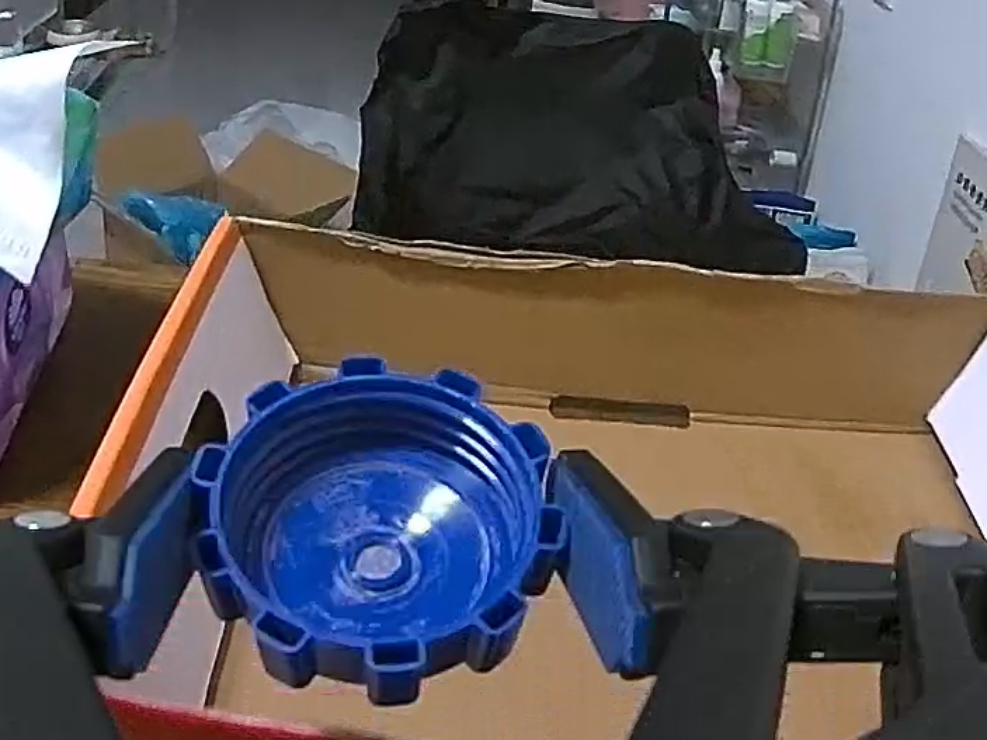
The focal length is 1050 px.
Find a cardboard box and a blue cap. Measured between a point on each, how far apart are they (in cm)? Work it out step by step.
Cardboard box: at (850, 417), depth ~ 40.6 cm
Blue cap: at (382, 531), depth ~ 14.9 cm
Offset across the image ~ 20.1 cm
Depth offset = 40.6 - 14.9 = 25.7 cm
Straight-line distance = sqrt(offset across the image**2 + depth offset**2) = sqrt(20.1**2 + 25.7**2) = 32.6 cm
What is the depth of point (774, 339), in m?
0.394
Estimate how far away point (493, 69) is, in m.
1.421
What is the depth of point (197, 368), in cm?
32.5
